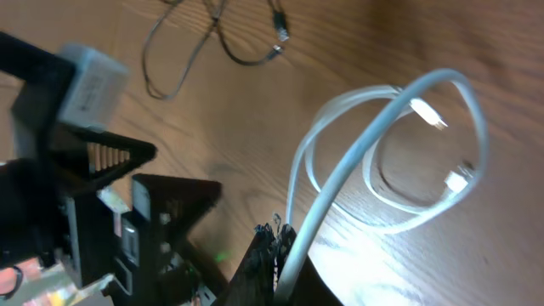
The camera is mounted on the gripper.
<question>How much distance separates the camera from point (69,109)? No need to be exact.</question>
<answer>14 cm</answer>
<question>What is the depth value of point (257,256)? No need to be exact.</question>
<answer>7 cm</answer>
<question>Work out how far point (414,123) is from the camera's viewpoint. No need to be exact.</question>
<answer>30 cm</answer>
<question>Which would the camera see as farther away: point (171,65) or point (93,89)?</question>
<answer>point (171,65)</answer>
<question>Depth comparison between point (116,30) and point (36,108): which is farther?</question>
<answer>point (116,30)</answer>
